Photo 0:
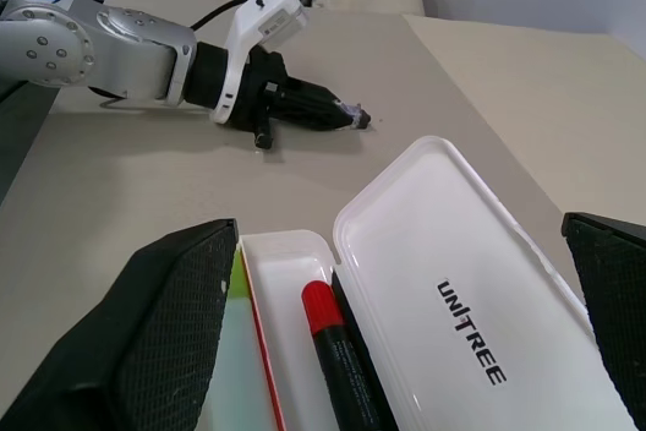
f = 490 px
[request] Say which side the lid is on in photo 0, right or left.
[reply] right
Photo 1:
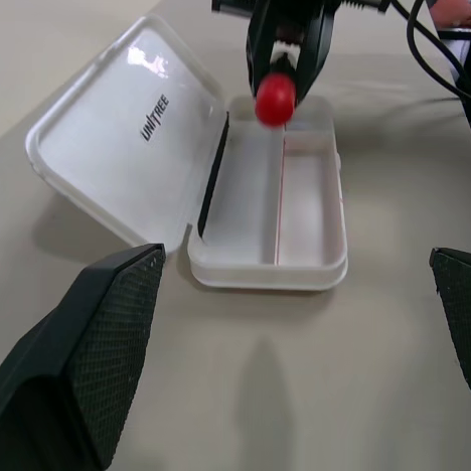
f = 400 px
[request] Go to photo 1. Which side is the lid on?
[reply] left
